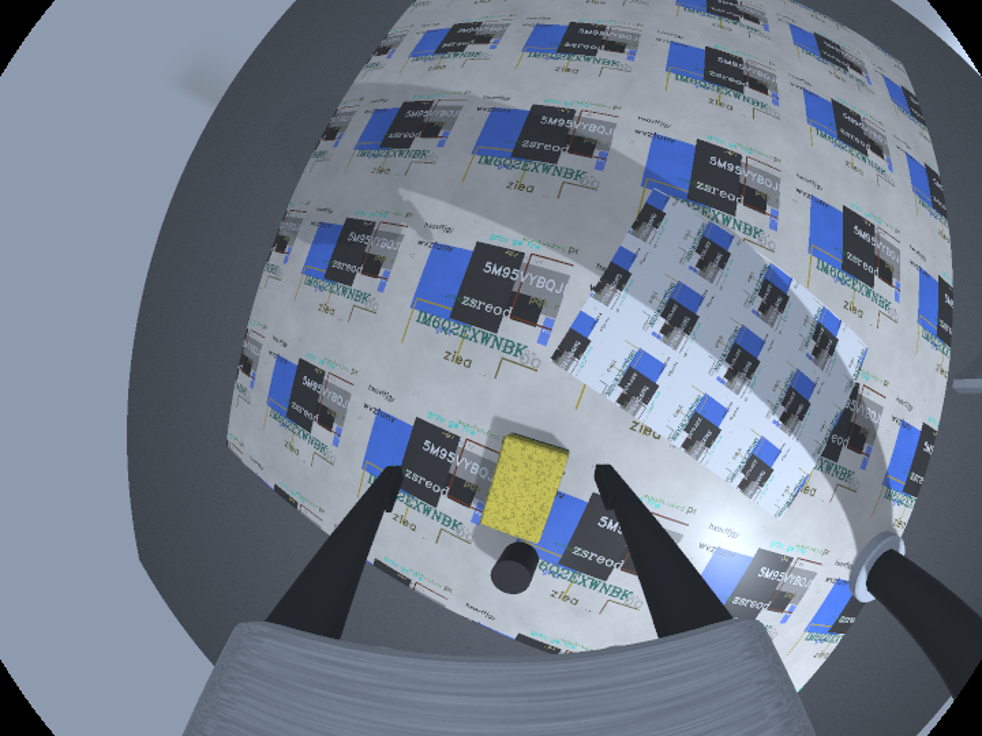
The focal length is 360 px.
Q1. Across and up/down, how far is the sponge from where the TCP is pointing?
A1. right 2.5 centimeters; down 13.2 centimeters

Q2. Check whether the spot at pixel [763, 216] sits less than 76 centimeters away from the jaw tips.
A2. yes

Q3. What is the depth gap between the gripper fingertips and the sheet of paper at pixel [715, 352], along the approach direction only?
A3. 17.5 centimeters

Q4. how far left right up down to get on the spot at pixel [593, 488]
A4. right 9.2 centimeters; down 14.0 centimeters

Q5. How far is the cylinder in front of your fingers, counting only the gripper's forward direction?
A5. 11.0 centimeters

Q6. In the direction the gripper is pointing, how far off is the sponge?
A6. 15.3 centimeters

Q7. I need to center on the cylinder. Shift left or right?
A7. right

